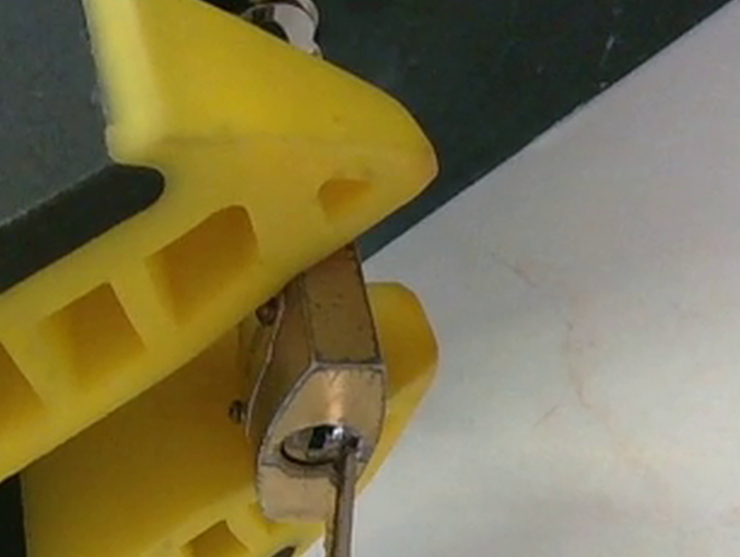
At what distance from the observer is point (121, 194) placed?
3.07 inches

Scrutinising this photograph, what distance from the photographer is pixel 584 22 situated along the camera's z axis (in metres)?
0.150

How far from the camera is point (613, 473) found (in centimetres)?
14.3

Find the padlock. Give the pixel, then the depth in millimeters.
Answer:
(321, 396), 97 millimeters

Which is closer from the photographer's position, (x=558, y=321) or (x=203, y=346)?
(x=203, y=346)

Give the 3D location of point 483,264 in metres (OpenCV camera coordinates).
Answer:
(0.021, -0.002, 0.180)

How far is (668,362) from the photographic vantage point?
0.141 meters

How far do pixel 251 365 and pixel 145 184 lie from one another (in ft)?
0.113

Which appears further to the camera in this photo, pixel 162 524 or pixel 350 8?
pixel 350 8

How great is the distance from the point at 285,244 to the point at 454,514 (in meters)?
0.088

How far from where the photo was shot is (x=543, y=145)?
0.577 ft

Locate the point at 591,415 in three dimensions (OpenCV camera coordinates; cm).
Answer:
(3.4, 2.2, 14.9)

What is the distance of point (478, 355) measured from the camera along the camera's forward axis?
0.173 meters

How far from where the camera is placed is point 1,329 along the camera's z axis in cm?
7.7

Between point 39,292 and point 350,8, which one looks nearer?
point 39,292

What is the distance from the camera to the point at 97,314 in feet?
0.290

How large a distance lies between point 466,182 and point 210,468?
95 millimetres
